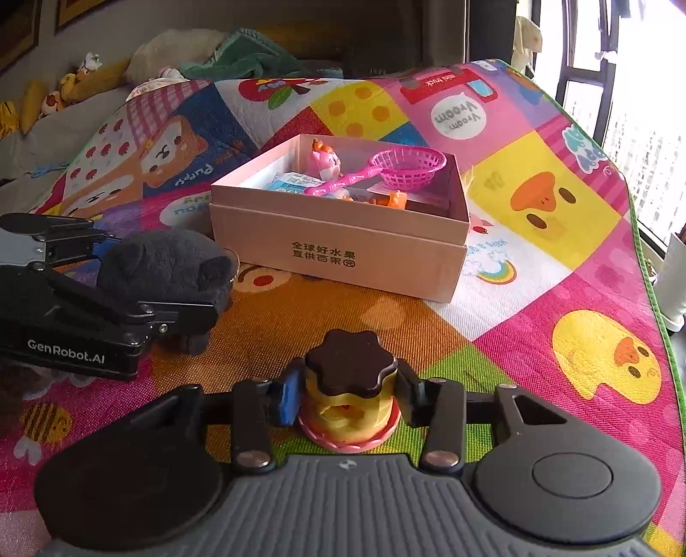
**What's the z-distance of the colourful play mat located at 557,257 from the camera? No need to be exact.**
It's roughly 31 centimeters from the lens.

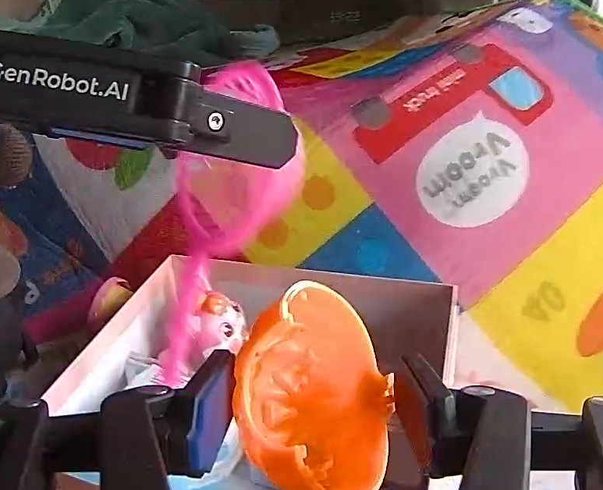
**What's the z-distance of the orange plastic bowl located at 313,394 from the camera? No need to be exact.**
It's roughly 13 centimeters from the lens.

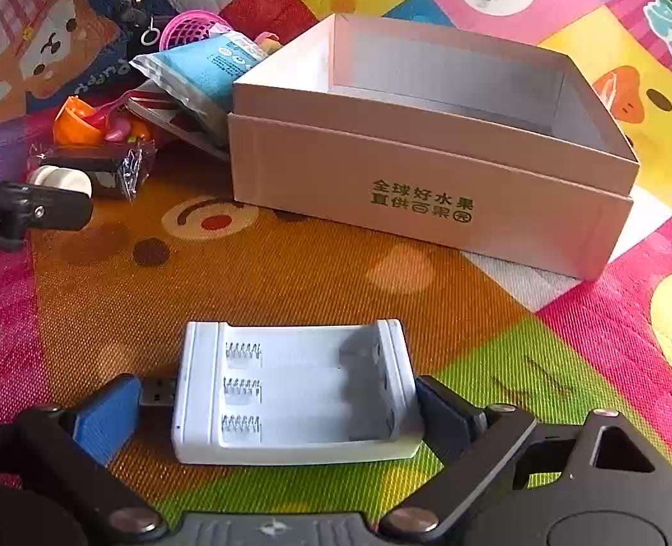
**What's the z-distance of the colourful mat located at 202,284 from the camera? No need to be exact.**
It's roughly 21 centimeters from the lens.

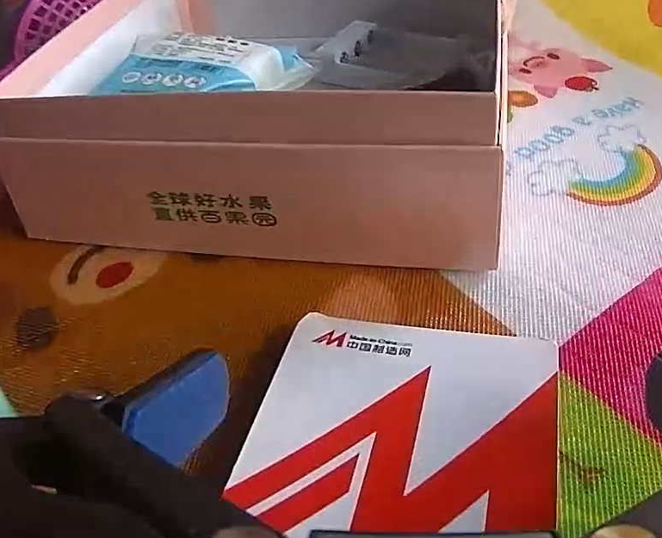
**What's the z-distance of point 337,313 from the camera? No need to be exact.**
It's roughly 21 centimeters from the lens.

